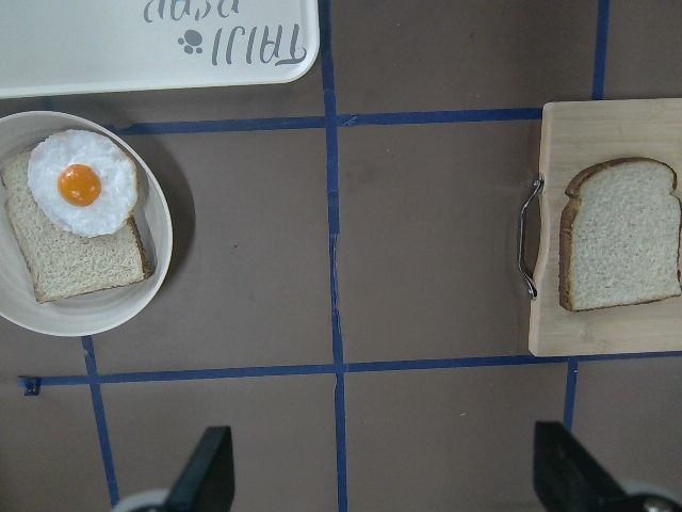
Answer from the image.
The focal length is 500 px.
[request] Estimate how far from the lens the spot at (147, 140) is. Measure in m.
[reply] That's 0.435m.
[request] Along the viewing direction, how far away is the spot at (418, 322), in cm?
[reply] Looks like 48.3cm.
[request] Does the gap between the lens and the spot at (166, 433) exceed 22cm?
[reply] Yes.
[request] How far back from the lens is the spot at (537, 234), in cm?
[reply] It's 46.5cm away.
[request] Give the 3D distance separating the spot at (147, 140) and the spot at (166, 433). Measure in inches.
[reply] I get 11.5in.
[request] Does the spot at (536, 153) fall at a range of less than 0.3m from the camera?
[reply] No.
